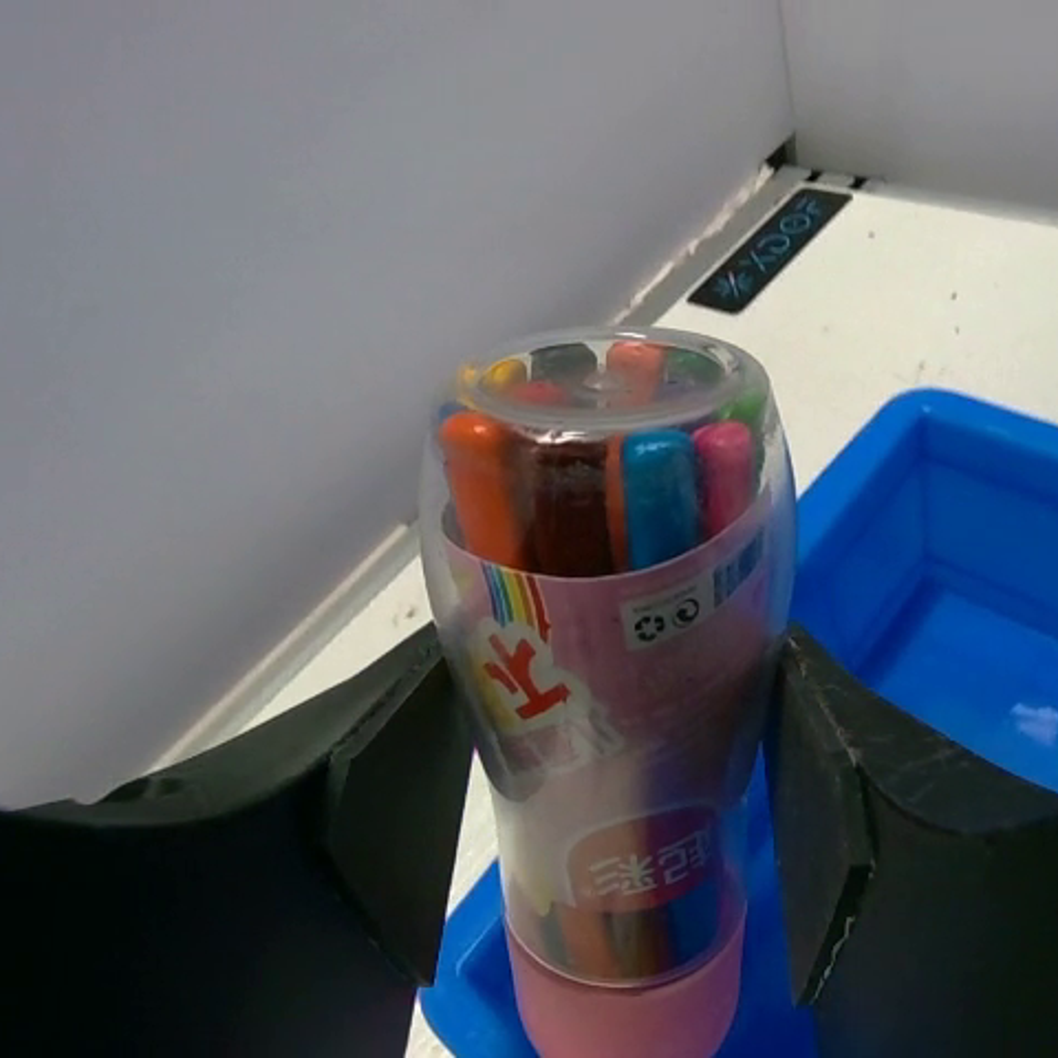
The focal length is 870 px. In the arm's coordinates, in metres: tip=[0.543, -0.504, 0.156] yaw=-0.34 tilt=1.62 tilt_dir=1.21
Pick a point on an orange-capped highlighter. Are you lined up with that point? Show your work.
Orange-capped highlighter: pixel (479, 461)
Going straight down, the gripper lands at: (620, 634)
Offset right in the picture ≈ -0.002 m
Offset up in the picture ≈ -0.013 m (as if seen from straight overhead; perspective puts the point's pixel above the landing spot)
Picture right, in the arm's axes = (cos(yaw), sin(yaw)) = (cos(-0.34), sin(-0.34)) = (0.943, -0.333)
Picture up, in the arm's axes = (-sin(yaw), cos(yaw)) = (0.333, 0.943)
Move = offset right * picture right + offset up * picture up = -0.002 * (0.943, -0.333) + (-0.013) * (0.333, 0.943) = (-0.006, -0.012) m
Target = tip + move = (0.543, -0.504) + (-0.006, -0.012) = (0.537, -0.516) m
Length of the move = sqrt((-0.006)^2 + (-0.012)^2) = 0.013 m
Lined up (within 0.02 m)? 0.013 < 0.02, so yes
